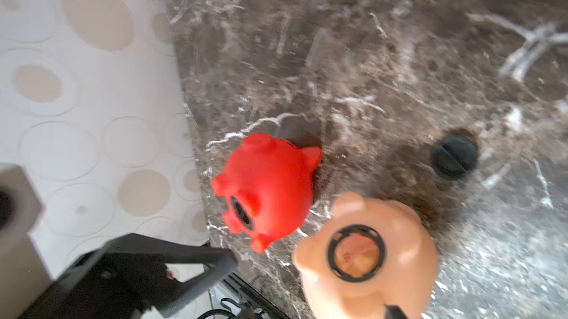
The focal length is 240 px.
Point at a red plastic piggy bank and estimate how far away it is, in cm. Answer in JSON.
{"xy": [263, 181], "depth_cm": 24.6}
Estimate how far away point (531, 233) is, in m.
0.182
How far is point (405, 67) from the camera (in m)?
0.213
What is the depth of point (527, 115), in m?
0.168
